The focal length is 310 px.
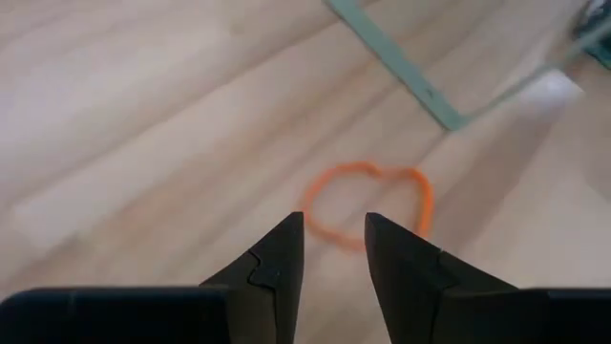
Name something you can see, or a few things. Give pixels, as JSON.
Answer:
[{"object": "orange rubber band", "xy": [368, 203]}]

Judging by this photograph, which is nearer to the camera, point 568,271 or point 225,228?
point 225,228

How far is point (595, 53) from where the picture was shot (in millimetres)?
244

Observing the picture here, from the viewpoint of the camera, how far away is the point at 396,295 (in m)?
0.078

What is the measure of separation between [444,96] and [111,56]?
0.604ft

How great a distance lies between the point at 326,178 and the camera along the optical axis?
153mm

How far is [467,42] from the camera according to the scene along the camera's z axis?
21.4cm

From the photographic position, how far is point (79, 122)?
133mm

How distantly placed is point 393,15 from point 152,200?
0.605 ft

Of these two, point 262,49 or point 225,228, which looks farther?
point 262,49

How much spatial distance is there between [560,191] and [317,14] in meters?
0.186

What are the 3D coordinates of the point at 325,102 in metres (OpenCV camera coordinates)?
(0.009, -0.039, 0.167)

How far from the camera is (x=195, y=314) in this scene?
3.5 cm

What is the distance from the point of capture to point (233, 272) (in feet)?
0.213

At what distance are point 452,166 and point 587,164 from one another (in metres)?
0.108

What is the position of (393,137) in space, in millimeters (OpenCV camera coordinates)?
(48, -21, 171)

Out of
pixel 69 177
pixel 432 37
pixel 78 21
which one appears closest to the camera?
pixel 69 177

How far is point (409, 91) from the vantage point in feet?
0.608
